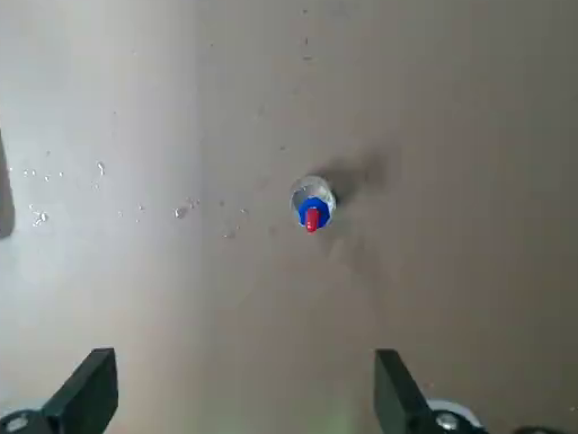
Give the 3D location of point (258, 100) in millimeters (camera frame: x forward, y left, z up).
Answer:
(555, 39, 150)

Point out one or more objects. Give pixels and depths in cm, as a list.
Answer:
- dropper bottle (313,207): 47.9 cm

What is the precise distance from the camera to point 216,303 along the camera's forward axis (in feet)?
2.076

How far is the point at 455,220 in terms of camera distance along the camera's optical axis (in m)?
0.599

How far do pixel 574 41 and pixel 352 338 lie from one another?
19.04 inches

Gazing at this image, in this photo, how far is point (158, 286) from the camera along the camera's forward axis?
0.625 m

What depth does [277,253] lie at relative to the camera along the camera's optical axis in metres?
0.612

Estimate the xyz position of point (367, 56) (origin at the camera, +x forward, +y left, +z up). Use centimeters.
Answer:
(54.1, -9.8, 20.0)

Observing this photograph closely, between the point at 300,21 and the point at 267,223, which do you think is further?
the point at 267,223

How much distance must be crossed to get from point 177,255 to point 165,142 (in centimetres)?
15.9

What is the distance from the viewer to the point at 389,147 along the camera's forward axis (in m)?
0.572

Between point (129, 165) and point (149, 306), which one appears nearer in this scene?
point (129, 165)

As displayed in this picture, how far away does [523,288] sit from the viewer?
2.058 ft

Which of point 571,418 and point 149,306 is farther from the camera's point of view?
point 571,418

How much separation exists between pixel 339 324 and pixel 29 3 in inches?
23.33

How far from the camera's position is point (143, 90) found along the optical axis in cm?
55.1

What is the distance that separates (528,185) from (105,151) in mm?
567

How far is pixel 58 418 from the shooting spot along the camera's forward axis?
0.348ft
